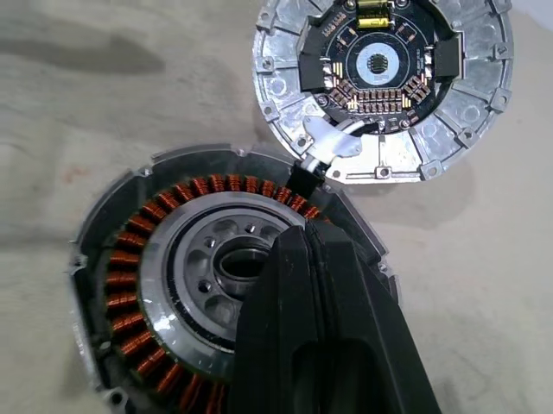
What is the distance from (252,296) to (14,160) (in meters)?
0.11

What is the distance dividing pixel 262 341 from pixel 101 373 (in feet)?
0.15

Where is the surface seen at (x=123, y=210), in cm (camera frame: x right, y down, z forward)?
(-4.7, 0.1, 10.8)

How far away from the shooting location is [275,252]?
83mm

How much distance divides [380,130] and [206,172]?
66mm

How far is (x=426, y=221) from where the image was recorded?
0.536 ft

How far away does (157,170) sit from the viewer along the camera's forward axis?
0.373ft

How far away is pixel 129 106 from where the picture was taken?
0.15 metres

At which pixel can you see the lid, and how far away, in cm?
(384, 86), 12.8 cm

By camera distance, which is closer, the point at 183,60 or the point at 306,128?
the point at 306,128

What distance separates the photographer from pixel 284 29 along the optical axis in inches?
4.98

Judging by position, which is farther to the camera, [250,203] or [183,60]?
[183,60]

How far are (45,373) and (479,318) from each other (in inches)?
5.96

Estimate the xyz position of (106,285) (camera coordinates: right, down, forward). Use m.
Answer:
(-0.045, 0.021, 0.092)

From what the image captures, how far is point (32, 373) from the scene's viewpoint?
0.09m

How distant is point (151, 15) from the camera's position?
0.656 feet

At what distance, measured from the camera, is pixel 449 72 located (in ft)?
0.41

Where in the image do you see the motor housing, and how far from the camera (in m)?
(173, 285), 0.094 m

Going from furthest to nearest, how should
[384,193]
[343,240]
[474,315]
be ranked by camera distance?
[384,193], [474,315], [343,240]
